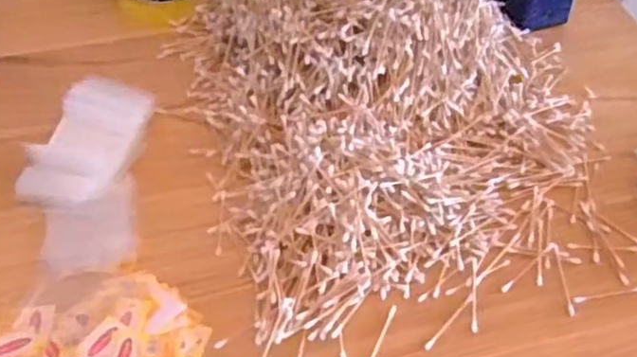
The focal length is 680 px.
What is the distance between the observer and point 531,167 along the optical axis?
700 millimetres

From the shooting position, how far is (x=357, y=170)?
651 millimetres

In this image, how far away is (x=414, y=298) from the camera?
612mm

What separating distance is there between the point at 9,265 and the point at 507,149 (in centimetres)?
50.2

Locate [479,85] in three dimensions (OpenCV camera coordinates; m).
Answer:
(0.182, -0.104, 0.752)

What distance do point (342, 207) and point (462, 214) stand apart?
120mm

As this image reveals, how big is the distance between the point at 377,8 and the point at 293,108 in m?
0.137

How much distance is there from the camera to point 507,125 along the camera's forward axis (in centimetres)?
72.6

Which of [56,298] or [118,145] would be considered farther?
[118,145]

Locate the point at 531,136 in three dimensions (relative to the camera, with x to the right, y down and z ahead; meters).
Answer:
(0.230, -0.045, 0.711)

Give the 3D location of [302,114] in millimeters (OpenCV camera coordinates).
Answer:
(-14, -68, 730)

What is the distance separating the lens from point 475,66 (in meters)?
0.752

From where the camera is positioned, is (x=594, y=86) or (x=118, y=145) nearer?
(x=118, y=145)

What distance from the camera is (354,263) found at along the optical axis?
0.608 m

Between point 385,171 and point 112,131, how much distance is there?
0.285 meters

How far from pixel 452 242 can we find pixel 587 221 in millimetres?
148

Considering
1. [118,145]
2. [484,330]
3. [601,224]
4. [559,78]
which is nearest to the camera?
[484,330]

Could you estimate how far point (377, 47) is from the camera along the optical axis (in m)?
0.722

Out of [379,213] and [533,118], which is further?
[533,118]

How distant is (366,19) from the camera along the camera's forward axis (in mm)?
705

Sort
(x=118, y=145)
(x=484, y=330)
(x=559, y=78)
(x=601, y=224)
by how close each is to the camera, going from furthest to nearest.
1. (x=559, y=78)
2. (x=118, y=145)
3. (x=601, y=224)
4. (x=484, y=330)

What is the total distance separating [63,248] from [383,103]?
346mm

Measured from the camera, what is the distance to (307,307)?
0.604 meters
